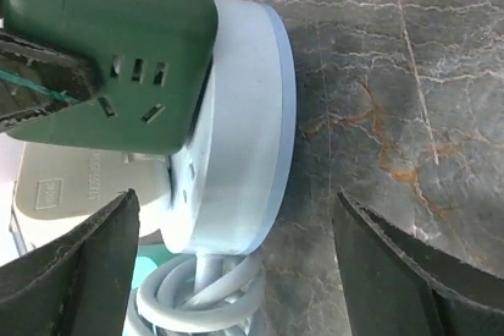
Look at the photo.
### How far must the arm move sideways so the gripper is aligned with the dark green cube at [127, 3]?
Left 2.9 cm

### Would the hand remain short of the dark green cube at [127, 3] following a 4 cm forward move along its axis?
No

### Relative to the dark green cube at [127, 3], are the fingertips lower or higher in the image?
Lower

